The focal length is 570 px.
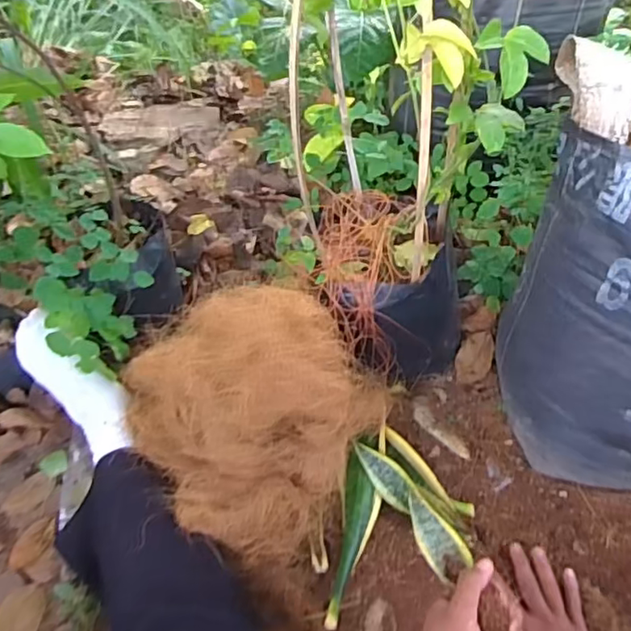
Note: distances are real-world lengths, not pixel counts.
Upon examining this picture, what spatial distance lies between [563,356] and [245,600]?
1.581ft

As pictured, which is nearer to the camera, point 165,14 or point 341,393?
point 341,393

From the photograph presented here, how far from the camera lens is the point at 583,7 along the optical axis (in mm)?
979

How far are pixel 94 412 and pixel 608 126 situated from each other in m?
0.71

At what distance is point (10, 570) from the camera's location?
2.425 ft

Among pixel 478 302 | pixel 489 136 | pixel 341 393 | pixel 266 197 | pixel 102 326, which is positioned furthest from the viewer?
pixel 266 197

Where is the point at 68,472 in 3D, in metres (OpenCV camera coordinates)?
(-0.349, 0.221, 0.802)

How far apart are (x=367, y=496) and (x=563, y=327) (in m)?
0.32

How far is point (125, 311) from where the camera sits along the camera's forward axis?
2.818 feet

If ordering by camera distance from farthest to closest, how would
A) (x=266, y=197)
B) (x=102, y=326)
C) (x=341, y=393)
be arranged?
1. (x=266, y=197)
2. (x=102, y=326)
3. (x=341, y=393)

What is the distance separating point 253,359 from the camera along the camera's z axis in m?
0.65

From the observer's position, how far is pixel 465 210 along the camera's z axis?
1.04 metres

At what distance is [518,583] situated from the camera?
0.68 meters

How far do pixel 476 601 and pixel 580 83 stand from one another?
1.685 feet

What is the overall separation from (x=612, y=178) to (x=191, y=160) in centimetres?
92.1

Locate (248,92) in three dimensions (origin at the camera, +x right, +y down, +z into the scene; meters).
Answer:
(-0.194, -0.641, 1.635)

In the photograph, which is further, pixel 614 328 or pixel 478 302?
pixel 478 302

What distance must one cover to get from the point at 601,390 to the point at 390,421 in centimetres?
29.3

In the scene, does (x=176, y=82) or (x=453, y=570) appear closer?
(x=453, y=570)

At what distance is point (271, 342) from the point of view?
647mm

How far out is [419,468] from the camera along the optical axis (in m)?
0.76

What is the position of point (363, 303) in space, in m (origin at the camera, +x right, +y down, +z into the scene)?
(0.064, -0.016, 0.763)

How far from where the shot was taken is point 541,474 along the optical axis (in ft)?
2.56
